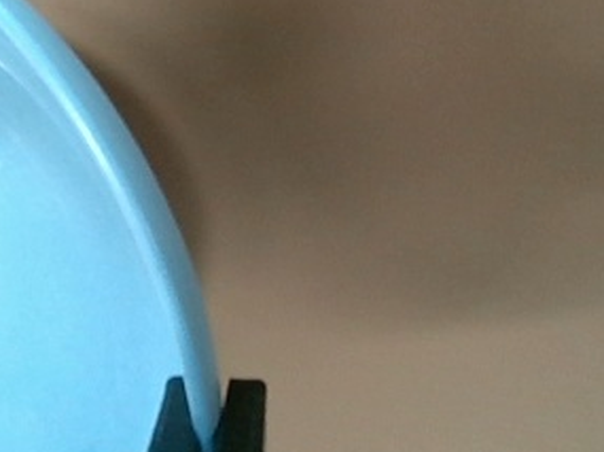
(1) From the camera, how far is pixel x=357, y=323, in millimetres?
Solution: 381 mm
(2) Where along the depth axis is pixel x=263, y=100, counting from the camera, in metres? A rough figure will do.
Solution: 0.33 m
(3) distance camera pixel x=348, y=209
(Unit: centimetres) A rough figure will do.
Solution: 35 cm
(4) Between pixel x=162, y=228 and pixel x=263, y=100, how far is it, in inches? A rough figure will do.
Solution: 7 in
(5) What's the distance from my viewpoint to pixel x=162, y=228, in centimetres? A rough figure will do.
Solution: 16 cm
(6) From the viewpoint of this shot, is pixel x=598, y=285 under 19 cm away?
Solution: No
